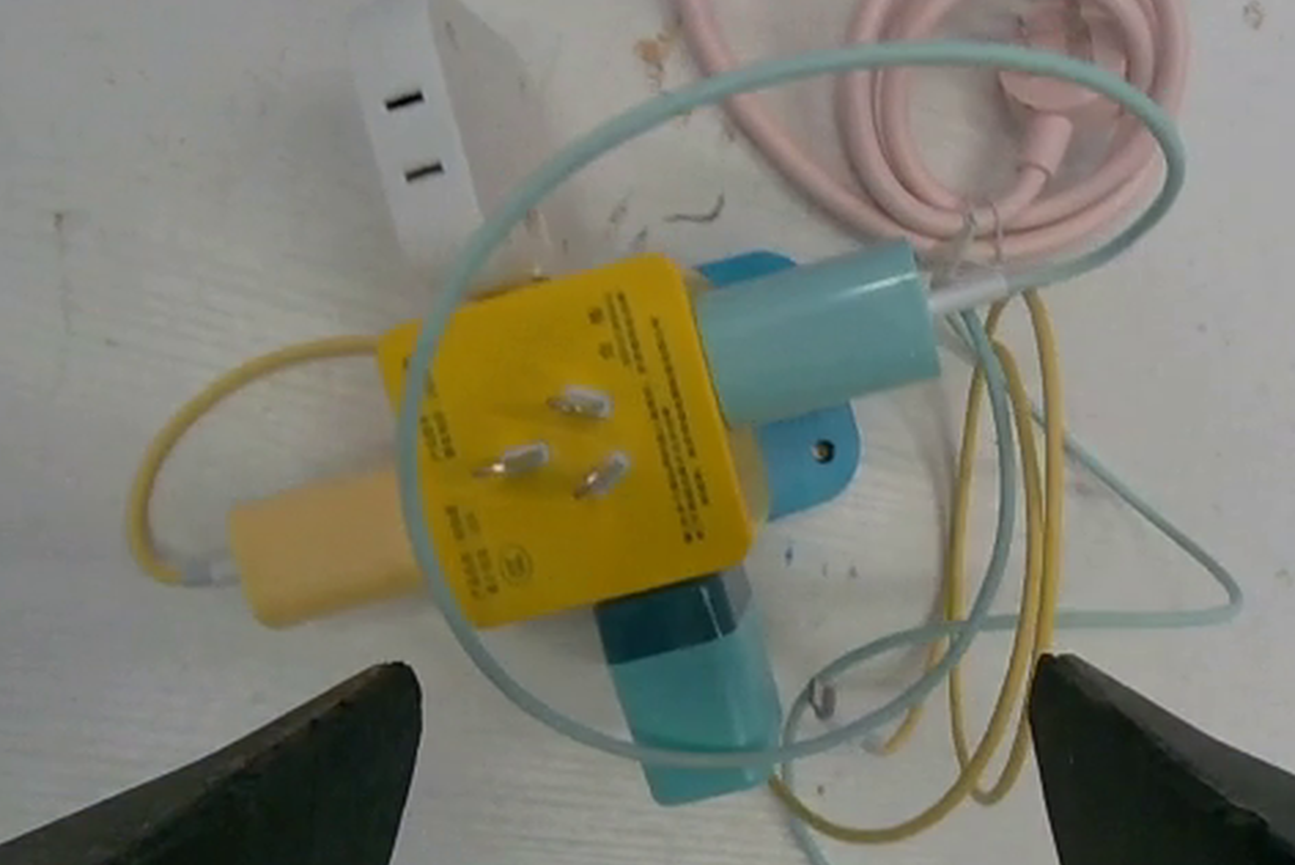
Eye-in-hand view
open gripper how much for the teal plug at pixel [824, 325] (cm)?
about 2.7 centimeters

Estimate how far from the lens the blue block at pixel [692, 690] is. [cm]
about 20.8 centimeters

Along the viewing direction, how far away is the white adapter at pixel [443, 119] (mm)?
about 187 millimeters

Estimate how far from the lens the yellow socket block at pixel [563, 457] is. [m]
about 0.198 meters

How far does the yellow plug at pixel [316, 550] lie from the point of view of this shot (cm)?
about 21.1 centimeters

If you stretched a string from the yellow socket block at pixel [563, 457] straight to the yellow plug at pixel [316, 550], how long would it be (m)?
about 0.057 meters

